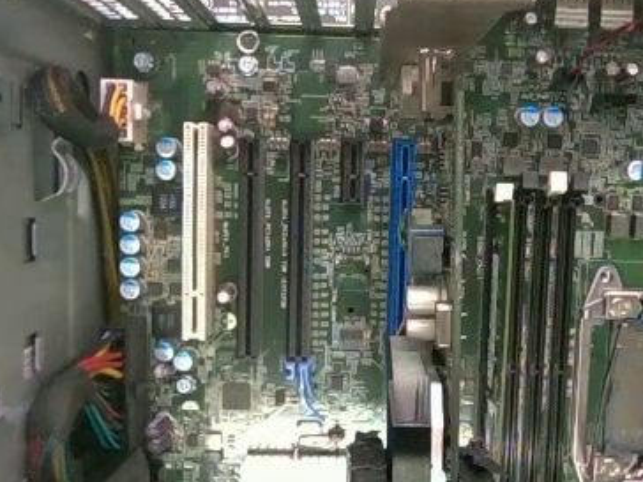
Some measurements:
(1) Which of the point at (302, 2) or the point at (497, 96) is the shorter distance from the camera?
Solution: The nearer one is the point at (302, 2).
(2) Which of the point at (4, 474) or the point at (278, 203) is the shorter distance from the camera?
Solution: The nearer one is the point at (4, 474).
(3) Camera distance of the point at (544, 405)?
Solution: Depth: 28.7 centimetres.
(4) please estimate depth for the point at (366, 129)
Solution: Depth: 28.4 centimetres.
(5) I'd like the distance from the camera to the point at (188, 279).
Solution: Around 28.0 centimetres.
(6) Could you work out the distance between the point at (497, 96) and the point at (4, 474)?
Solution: Looks like 22.1 centimetres.
